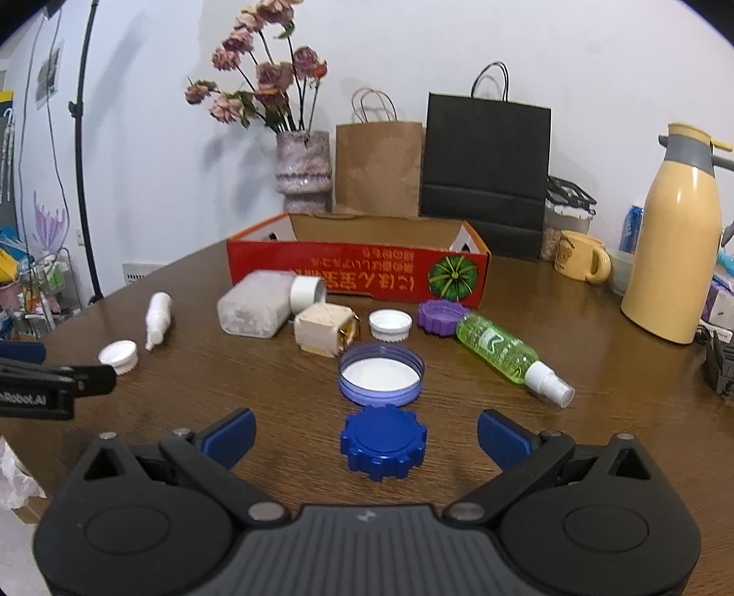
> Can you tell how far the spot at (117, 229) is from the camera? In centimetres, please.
The depth is 108.1 cm.
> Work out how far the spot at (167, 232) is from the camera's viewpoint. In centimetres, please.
Estimated at 101.6 cm.
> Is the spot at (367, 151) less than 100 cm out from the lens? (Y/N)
Y
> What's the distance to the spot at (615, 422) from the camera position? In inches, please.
About 8.8 in from the camera.
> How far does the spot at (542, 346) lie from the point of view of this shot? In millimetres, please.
333 mm, roughly.
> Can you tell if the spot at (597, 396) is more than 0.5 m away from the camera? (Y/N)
N
